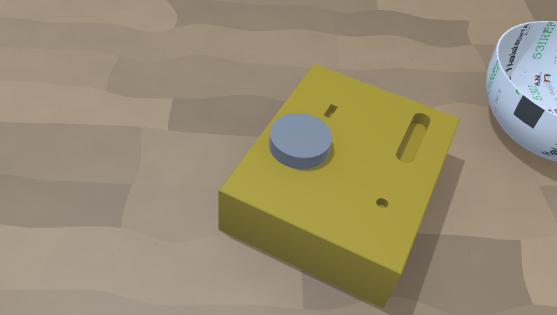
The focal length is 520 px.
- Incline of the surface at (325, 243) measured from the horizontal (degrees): 89
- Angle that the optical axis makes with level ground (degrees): 48
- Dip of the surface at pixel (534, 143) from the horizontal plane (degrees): 66
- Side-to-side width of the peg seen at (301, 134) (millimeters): 32
